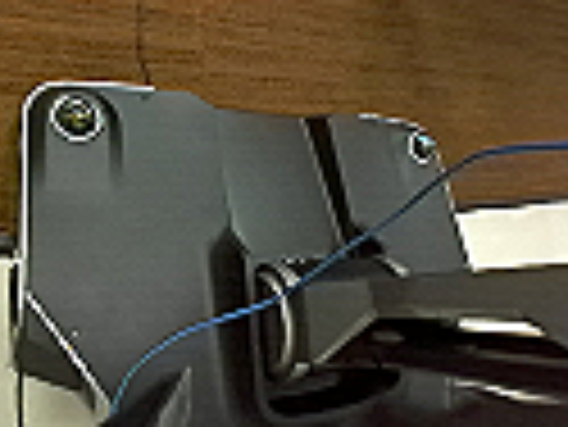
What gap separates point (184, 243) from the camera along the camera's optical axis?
47.1cm

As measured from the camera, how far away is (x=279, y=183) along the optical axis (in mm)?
608

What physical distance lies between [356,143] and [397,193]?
104 mm

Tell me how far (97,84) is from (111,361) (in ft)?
1.06

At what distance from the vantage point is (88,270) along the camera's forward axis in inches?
16.51

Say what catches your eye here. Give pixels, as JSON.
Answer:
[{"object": "thin blue cable", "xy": [356, 238]}, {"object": "jointed bar", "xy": [461, 302]}]

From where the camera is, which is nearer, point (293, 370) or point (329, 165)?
point (293, 370)

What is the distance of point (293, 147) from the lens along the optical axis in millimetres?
652

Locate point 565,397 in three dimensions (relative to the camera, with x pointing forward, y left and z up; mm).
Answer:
(251, -161, -106)

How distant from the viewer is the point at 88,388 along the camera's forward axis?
1.290ft

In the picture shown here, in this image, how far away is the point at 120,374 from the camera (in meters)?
0.40

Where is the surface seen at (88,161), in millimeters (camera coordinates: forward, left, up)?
(452, 222, 60)

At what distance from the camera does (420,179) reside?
71.4cm

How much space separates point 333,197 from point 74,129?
0.37 metres

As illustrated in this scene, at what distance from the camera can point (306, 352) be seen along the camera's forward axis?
398mm

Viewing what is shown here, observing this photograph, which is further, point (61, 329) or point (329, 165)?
point (329, 165)

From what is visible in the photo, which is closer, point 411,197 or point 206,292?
point 206,292

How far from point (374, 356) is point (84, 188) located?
347mm
